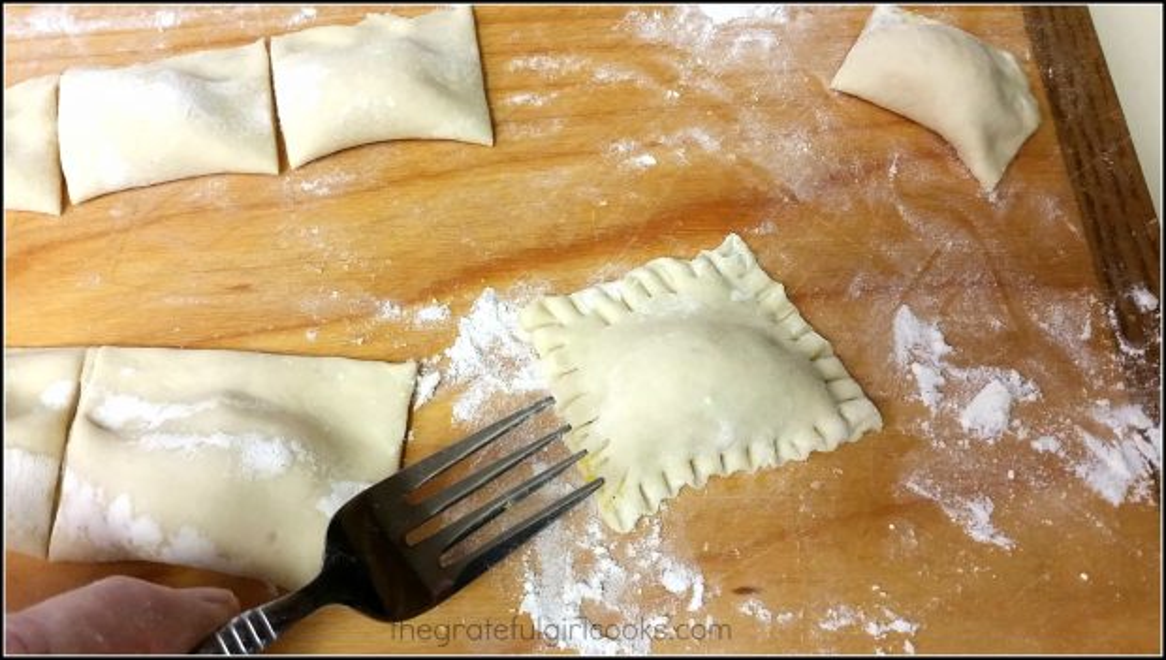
* **sensor-to-pasta dough @ 222,457 distance:** 0.297 metres
* **breadth of the square ravioli @ 689,378:** 0.067 metres
* **the fork tines @ 474,486 physical width:** 0.024 metres
* **depth at the square ravioli @ 689,378:** 0.309 metres
